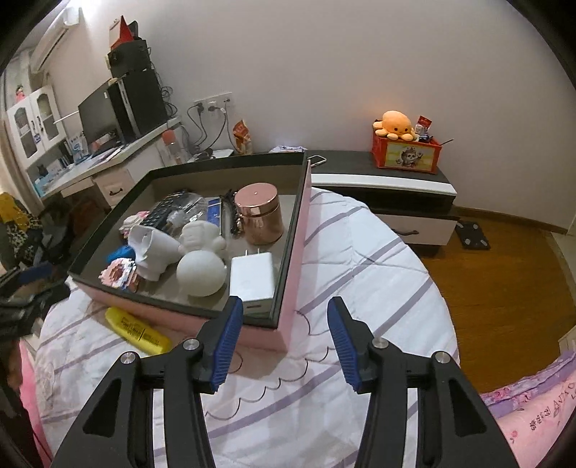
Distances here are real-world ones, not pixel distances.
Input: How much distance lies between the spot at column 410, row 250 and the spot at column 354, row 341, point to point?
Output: 179 mm
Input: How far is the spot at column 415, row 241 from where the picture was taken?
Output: 1001 mm
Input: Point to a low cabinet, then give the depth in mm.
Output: column 396, row 187, 836 mm
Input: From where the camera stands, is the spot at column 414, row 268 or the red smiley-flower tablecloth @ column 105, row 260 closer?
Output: not visible
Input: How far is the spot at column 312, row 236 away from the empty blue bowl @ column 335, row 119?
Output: no empty blue bowl in this image
